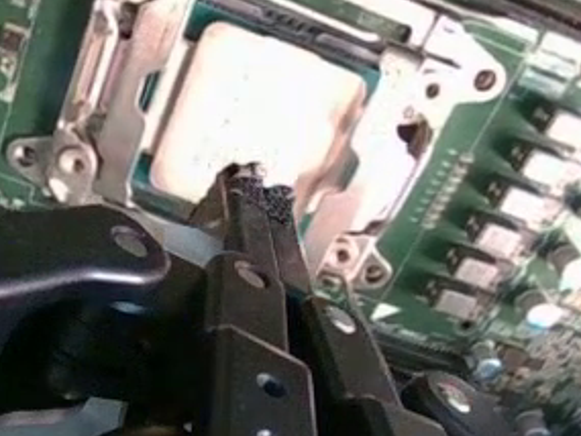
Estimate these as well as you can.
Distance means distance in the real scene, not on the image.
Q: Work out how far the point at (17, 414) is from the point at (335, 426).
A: 4.1 cm
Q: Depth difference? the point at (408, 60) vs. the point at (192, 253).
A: 4.3 cm
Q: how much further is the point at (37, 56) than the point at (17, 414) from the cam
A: 8.2 cm
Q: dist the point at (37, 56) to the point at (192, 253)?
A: 7.9 cm
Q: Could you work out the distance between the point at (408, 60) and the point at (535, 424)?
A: 12.2 cm
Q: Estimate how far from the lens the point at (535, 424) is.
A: 23.9 cm
